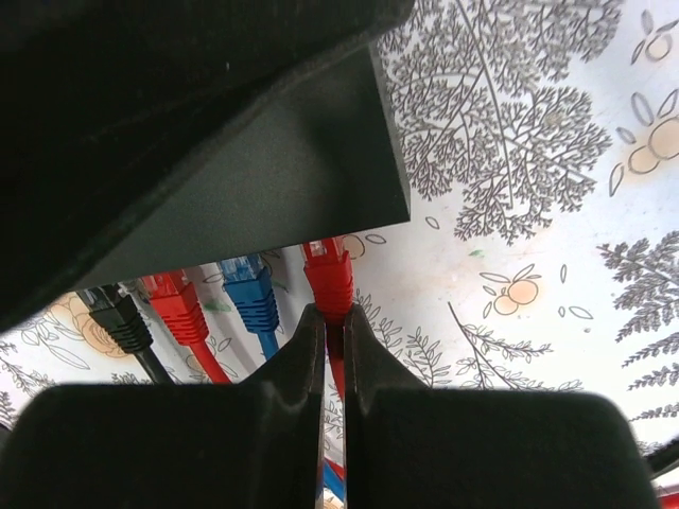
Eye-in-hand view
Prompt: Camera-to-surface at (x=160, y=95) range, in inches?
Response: 1.9

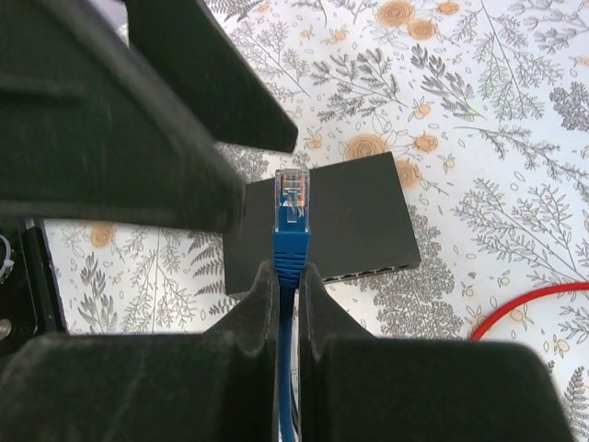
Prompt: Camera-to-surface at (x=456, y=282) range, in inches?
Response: 11.3

